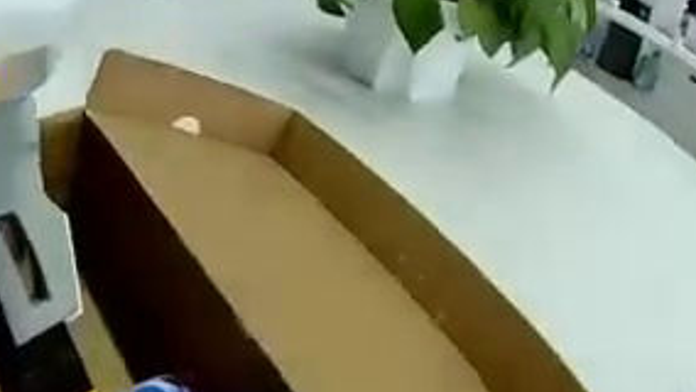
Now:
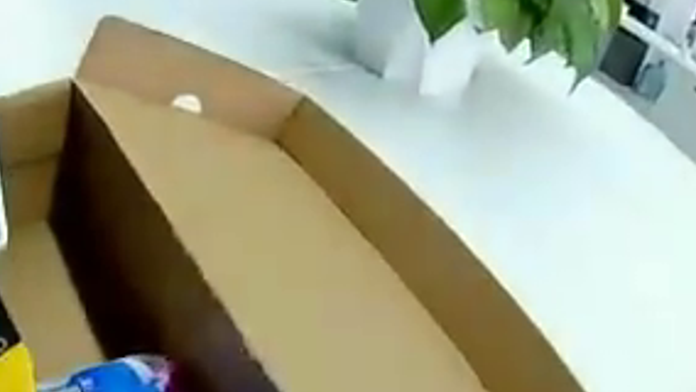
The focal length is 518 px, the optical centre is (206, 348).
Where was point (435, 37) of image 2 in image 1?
[416, 48]
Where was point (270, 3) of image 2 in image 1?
[263, 21]
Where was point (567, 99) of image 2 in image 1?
[549, 98]
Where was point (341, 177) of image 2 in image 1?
[333, 186]
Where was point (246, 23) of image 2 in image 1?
[241, 44]
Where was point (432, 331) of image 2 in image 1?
[421, 321]
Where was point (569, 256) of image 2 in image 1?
[556, 247]
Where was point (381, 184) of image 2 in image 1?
[368, 190]
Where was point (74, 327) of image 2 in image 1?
[93, 332]
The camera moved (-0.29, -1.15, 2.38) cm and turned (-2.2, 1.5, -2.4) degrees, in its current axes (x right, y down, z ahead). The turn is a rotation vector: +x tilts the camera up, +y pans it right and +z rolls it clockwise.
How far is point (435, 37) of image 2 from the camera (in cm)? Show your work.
Same point in image 1: (416, 48)
Lens distortion: too large to triangulate
Depth by eye: about 32.5 cm
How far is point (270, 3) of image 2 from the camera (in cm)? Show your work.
Same point in image 1: (263, 21)
Lens distortion: too large to triangulate
Depth by eye: about 59.8 cm
